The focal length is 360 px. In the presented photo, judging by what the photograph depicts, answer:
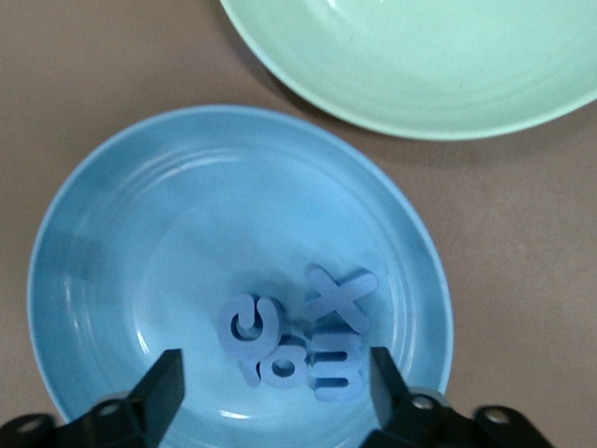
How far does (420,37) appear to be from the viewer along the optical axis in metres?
0.156

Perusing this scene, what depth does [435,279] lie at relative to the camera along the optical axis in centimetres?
15.7

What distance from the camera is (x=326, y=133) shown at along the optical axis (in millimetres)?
146

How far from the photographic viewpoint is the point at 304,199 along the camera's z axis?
0.168 metres

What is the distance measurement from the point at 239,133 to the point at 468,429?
0.440ft

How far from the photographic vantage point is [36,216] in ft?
0.644

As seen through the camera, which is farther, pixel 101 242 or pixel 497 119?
pixel 101 242

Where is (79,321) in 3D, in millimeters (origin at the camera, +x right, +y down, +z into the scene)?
(-111, 48, 180)

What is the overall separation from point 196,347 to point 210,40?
0.503ft

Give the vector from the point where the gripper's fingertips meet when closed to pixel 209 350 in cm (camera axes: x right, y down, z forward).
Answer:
(-3.6, 0.5, 2.3)

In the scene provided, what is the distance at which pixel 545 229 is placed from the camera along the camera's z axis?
0.164m

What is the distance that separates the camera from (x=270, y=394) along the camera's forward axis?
0.185 m

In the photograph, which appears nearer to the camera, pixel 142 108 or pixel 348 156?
pixel 348 156

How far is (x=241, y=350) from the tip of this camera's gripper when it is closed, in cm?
2.2

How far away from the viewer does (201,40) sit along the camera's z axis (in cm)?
17.1

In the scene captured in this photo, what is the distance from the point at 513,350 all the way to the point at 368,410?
0.076m

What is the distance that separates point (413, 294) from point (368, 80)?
0.096m

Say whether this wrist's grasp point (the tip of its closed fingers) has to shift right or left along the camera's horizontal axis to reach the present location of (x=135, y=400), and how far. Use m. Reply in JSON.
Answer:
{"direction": "left", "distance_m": 0.042}

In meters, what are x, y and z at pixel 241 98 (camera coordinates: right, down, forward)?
(-0.028, -0.061, 0.172)

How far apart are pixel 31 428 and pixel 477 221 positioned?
180 mm

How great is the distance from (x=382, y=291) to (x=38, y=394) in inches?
8.32

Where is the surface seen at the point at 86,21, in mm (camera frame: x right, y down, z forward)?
(-106, -101, 177)

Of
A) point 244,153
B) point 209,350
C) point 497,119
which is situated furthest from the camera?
point 209,350

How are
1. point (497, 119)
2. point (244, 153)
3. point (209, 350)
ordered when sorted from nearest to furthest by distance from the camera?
point (497, 119) → point (244, 153) → point (209, 350)

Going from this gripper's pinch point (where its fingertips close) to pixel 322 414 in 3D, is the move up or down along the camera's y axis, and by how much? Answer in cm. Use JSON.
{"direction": "down", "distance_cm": 3.5}

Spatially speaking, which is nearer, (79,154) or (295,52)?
(295,52)

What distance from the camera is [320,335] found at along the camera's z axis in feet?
0.562
